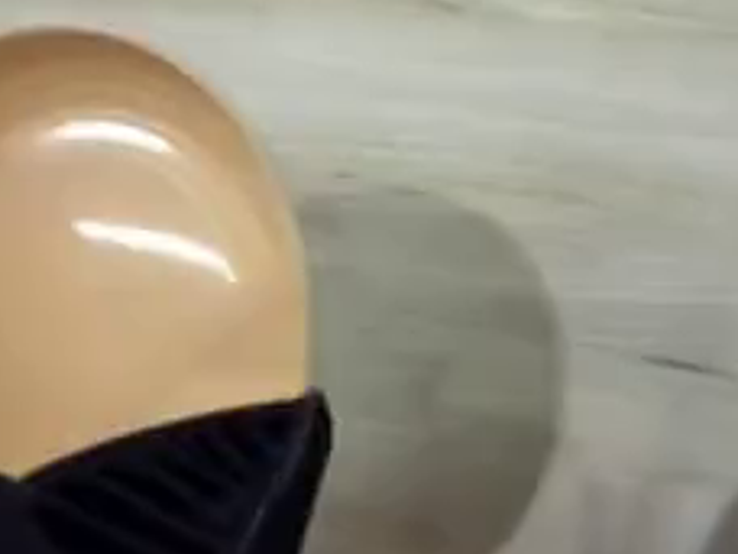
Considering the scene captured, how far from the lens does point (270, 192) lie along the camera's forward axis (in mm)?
336

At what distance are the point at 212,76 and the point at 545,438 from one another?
24.4cm

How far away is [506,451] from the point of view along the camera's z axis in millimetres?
456

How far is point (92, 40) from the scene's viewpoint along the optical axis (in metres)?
0.357

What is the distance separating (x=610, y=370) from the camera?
1.463ft

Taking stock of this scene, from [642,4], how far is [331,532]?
0.251 metres

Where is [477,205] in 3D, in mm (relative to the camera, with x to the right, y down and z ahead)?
(46, -30, 493)

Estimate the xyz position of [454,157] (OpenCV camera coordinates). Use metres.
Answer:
(0.037, -0.051, 0.505)

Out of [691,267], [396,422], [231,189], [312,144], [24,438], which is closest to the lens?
[231,189]

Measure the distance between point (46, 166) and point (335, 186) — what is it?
16.4cm

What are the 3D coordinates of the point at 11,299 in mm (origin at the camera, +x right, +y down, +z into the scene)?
(-109, 7, 392)

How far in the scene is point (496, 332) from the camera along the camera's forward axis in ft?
1.550

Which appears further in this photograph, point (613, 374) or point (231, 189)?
point (613, 374)

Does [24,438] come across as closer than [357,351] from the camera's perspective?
Yes

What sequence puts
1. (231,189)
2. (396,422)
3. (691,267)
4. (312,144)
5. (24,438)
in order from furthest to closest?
(312,144) > (396,422) > (691,267) > (24,438) > (231,189)

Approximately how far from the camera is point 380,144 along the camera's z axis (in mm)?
523

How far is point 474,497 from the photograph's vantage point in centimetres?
45.7

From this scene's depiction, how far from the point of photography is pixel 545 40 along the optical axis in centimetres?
50.1

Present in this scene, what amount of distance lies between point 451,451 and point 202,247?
0.496ft

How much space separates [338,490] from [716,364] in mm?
161

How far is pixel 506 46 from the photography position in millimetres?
509

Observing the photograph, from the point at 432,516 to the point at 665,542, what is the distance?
0.094 metres
